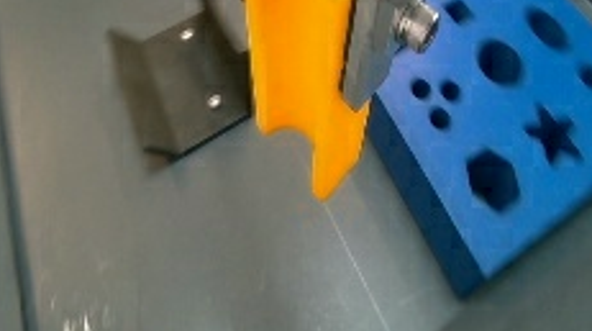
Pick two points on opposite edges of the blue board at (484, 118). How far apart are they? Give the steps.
True size ~ 23.2 cm
Edge pixels: (402, 197), (586, 21)
Size in the image = sqrt((586 - 402)**2 + (197 - 21)**2) = 255 px
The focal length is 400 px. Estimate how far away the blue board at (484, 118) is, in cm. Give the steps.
Distance from the camera = focal length * true size / size in the image = 400 * 23.2 / 255 = 36.4 cm
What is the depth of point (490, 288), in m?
0.319
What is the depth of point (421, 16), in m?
0.106
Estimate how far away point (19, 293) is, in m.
0.316
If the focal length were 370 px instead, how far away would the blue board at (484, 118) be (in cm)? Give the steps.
Distance from the camera = focal length * true size / size in the image = 370 * 23.2 / 255 = 33.7 cm
